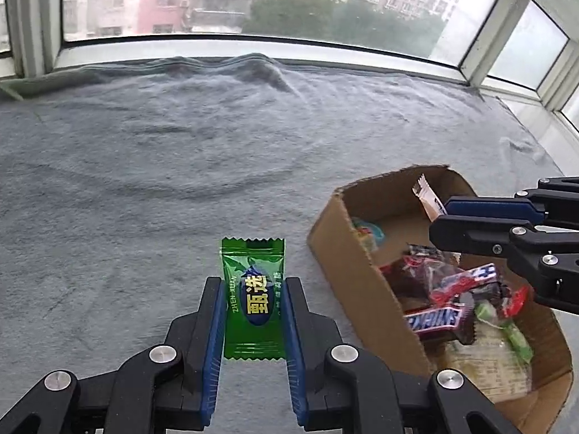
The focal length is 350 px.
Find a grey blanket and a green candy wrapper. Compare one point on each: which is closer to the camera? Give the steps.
Grey blanket: at (76, 229), depth ≈ 24.6 cm
Green candy wrapper: at (252, 265), depth ≈ 12.7 cm
Depths: 12.7 < 24.6
Closer: green candy wrapper
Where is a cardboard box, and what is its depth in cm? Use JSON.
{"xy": [387, 201], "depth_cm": 30.5}
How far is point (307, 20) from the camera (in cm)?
49.3
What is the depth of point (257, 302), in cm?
11.7
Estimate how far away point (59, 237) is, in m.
0.237
